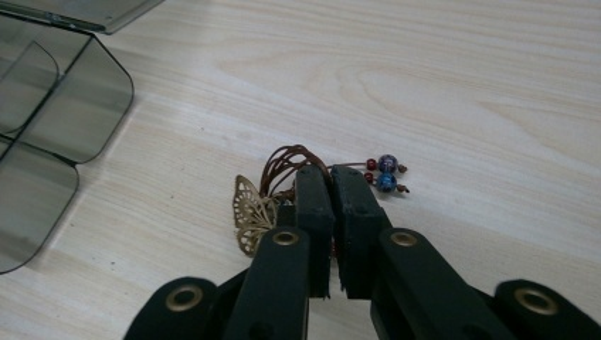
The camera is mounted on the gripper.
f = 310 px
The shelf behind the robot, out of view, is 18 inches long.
### closer one? the surface at (x=255, y=64) / the gold butterfly charm near (x=250, y=211)
gold butterfly charm near (x=250, y=211)

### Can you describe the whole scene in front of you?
A black gripper is over a pale wood-grain surface, at a corded ornament with a gold-toned openwork piece and small blue and dark red beads. To the left is a clear, smoky plastic container with divided compartments.

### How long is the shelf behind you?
18 inches

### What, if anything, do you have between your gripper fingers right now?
My gripper fingers are closed around a corded piece of jewelry or a charm.

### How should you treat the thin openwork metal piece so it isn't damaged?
Gently, without bending or squeezing it.

